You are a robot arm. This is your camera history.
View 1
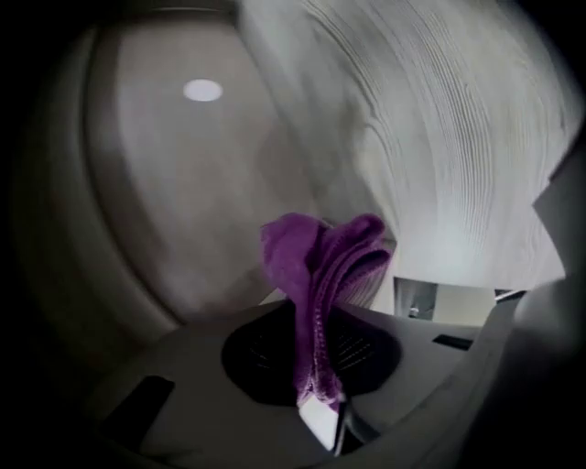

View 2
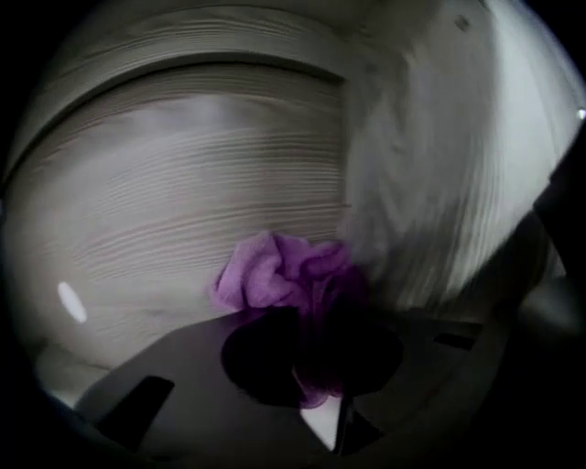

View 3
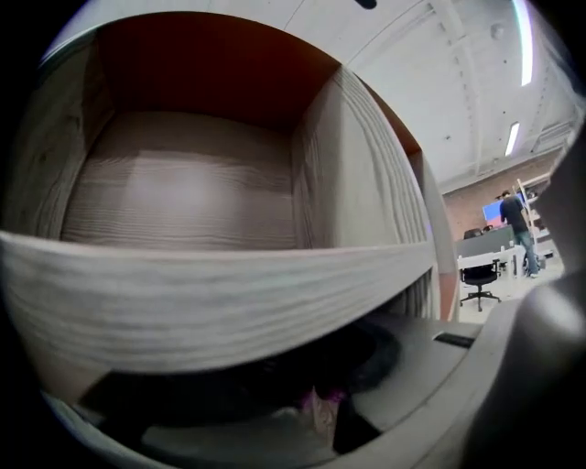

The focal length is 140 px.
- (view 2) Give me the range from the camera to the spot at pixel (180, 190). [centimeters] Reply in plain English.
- Maybe 6.1 centimetres.
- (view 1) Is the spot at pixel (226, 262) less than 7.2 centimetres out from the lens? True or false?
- False
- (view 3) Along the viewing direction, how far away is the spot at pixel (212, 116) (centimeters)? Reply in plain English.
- About 14.0 centimetres from the camera.
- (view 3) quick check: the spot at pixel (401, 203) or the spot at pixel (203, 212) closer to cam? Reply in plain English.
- The spot at pixel (401, 203) sits closer.
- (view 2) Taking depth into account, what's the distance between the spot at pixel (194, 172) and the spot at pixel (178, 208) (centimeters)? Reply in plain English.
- Somewhere around 2.2 centimetres.
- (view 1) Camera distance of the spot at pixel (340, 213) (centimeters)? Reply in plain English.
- Close to 20.7 centimetres.
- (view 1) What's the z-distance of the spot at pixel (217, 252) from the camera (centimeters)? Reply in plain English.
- Maybe 14.2 centimetres.
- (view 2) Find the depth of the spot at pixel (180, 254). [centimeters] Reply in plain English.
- It's 6.9 centimetres away.
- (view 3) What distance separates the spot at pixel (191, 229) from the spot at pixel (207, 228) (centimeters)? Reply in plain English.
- About 1.5 centimetres apart.
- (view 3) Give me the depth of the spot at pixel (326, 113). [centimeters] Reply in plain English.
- It's about 11.8 centimetres away.
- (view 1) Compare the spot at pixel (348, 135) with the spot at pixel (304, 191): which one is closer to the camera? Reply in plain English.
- The spot at pixel (348, 135) is closer.
